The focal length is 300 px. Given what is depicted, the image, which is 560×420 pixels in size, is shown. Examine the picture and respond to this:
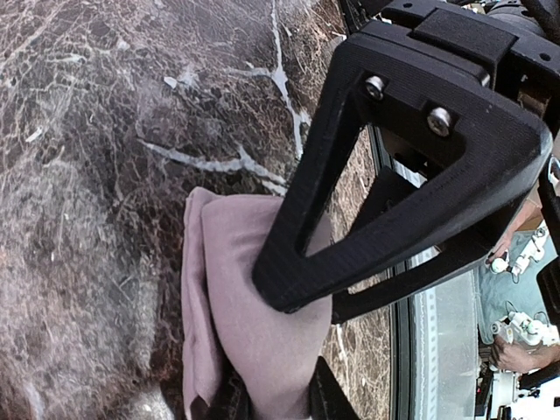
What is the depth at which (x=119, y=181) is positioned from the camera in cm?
8.3

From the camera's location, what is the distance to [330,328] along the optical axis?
0.465 feet

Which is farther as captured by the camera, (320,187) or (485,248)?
(485,248)

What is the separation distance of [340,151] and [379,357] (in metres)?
0.155

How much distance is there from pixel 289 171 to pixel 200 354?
97 mm

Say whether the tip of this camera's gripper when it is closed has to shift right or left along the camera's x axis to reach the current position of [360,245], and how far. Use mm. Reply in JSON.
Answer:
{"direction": "right", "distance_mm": 18}

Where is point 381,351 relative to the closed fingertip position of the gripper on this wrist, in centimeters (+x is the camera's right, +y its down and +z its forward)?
(7.0, 3.9, 8.4)

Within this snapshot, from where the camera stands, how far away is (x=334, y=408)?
61 millimetres

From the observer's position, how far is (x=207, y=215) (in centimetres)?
9.0

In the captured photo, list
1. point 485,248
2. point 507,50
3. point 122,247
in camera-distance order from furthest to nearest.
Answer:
point 485,248 → point 122,247 → point 507,50

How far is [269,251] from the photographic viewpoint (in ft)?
0.265

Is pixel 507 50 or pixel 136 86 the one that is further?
pixel 136 86

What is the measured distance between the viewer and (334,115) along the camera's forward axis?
0.078m

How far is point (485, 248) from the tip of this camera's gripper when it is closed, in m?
0.093

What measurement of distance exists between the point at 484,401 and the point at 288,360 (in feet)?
2.407

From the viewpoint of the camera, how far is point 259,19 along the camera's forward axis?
0.164 m

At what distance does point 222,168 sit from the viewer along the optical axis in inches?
4.54

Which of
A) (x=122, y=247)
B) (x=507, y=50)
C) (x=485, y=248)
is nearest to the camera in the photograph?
(x=507, y=50)

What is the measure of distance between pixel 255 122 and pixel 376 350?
156 mm

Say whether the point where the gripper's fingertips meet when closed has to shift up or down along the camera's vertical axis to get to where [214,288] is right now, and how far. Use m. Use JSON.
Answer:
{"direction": "up", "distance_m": 0.033}

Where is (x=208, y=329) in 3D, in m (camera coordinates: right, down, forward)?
(-0.018, 0.033, 0.078)

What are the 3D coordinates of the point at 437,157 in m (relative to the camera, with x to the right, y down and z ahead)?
(0.041, -0.013, 0.067)

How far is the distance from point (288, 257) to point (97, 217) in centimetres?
5.5

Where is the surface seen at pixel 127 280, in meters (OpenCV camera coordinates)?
(-0.042, 0.020, 0.078)

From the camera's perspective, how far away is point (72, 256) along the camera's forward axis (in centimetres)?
6.8

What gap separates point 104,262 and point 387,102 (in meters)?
0.088
